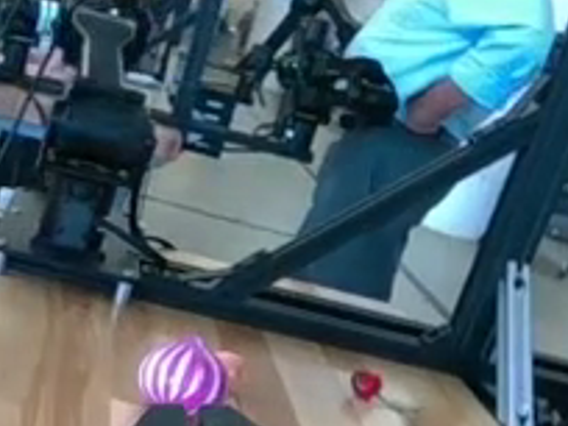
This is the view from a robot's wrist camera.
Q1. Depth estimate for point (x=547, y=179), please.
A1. ~79.4 cm

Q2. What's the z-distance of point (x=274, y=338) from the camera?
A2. ~76.6 cm

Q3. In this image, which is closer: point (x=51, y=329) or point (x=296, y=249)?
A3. point (x=51, y=329)

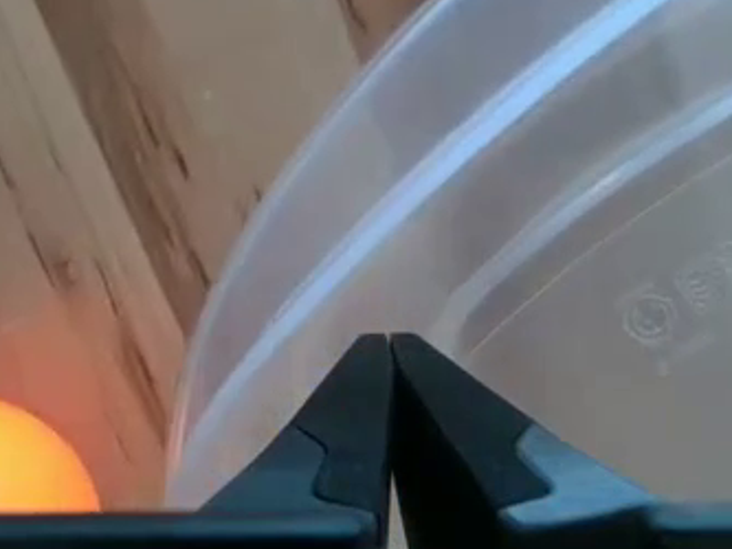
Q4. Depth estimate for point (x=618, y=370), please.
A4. ~12.3 cm

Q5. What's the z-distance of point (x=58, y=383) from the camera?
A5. ~12.5 cm

